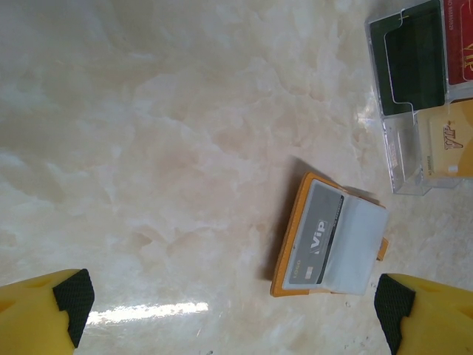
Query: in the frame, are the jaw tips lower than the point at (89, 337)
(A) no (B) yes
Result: (A) no
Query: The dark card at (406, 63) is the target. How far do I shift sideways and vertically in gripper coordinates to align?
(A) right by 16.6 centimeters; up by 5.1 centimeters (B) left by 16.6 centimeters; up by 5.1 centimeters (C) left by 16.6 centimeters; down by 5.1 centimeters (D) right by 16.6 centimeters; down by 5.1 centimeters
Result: (A) right by 16.6 centimeters; up by 5.1 centimeters
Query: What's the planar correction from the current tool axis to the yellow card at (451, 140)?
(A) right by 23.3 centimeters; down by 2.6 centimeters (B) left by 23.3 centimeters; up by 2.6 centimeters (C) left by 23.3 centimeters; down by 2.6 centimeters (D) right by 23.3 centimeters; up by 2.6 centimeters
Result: (A) right by 23.3 centimeters; down by 2.6 centimeters
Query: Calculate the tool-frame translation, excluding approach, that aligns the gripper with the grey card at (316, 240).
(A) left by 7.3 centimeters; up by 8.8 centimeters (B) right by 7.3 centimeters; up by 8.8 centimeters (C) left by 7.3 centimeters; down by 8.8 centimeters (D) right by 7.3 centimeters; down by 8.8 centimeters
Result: (D) right by 7.3 centimeters; down by 8.8 centimeters
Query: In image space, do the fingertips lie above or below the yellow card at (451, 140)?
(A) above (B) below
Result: (B) below
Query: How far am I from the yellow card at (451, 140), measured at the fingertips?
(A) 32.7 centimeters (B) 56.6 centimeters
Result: (A) 32.7 centimeters
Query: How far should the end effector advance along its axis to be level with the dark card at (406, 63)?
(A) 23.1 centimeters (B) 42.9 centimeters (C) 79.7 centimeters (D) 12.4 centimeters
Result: (A) 23.1 centimeters
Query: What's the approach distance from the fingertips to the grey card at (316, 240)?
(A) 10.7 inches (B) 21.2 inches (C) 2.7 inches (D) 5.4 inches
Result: (D) 5.4 inches
